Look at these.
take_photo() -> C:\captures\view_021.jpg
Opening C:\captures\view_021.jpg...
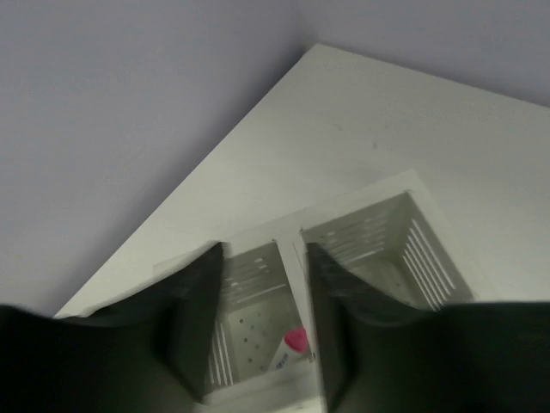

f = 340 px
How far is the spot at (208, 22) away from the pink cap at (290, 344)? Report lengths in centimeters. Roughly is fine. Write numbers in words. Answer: thirty-seven centimetres
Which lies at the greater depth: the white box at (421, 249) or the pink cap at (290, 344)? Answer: the white box
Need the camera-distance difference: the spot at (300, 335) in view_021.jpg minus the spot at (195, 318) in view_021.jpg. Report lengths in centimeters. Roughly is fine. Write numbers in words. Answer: ten centimetres
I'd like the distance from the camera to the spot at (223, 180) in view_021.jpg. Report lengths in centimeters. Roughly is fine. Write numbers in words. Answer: forty-two centimetres
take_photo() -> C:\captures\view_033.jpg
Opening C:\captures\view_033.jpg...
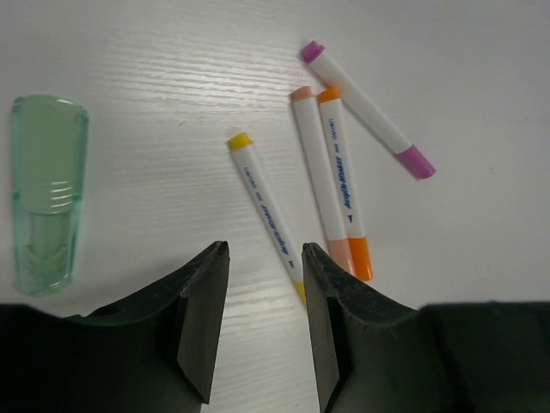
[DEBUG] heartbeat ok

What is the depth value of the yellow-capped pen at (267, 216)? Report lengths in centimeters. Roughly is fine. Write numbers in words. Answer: nineteen centimetres
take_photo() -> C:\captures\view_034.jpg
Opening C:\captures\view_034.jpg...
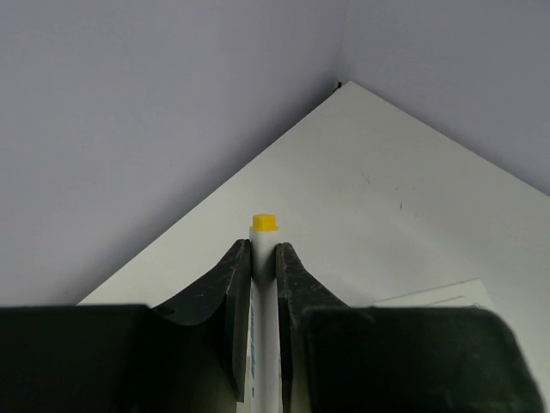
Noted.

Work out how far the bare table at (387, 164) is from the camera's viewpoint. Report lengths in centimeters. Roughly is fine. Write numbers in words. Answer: forty-four centimetres
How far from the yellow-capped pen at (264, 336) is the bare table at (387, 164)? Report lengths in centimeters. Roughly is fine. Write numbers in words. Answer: thirty-five centimetres
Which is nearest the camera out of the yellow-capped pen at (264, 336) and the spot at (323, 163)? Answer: the yellow-capped pen at (264, 336)
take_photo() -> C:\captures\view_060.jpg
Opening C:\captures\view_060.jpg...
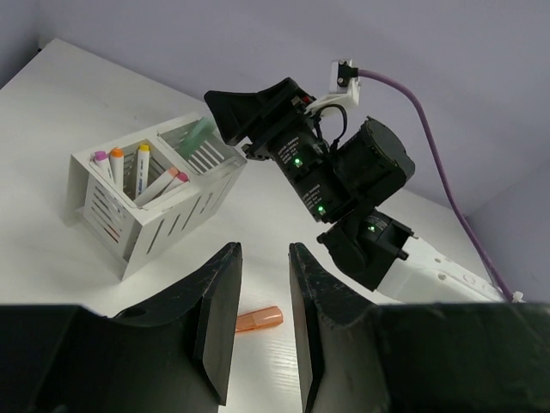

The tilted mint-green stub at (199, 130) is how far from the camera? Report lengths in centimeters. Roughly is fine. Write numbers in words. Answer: forty-seven centimetres
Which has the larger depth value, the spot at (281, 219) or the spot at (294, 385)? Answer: the spot at (281, 219)
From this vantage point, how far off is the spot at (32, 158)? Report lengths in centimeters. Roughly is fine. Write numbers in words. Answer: forty-four centimetres
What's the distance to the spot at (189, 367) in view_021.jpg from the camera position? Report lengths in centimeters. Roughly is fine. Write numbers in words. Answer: eight centimetres
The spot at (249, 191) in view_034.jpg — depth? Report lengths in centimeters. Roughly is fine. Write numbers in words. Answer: forty-two centimetres
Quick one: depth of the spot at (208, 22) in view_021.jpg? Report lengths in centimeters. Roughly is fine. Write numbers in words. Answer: thirty-nine centimetres
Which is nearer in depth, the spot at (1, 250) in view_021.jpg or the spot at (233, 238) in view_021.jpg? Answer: the spot at (233, 238) in view_021.jpg
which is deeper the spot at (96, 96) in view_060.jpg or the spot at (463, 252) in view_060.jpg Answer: the spot at (463, 252) in view_060.jpg
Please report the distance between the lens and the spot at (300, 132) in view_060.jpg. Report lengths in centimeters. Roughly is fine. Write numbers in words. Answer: thirty-five centimetres
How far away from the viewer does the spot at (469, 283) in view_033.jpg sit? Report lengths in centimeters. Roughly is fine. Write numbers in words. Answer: twenty-seven centimetres
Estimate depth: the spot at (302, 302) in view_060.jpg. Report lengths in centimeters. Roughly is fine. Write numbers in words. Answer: eight centimetres
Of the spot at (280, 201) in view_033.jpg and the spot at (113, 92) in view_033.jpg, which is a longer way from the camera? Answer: the spot at (280, 201) in view_033.jpg
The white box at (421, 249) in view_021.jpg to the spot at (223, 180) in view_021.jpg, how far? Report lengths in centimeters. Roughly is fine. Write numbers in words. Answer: twenty-seven centimetres
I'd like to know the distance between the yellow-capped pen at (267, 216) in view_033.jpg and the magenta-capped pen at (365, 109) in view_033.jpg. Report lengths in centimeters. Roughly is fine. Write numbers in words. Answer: nine centimetres
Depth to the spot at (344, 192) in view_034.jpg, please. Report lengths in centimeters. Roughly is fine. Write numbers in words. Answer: forty-two centimetres
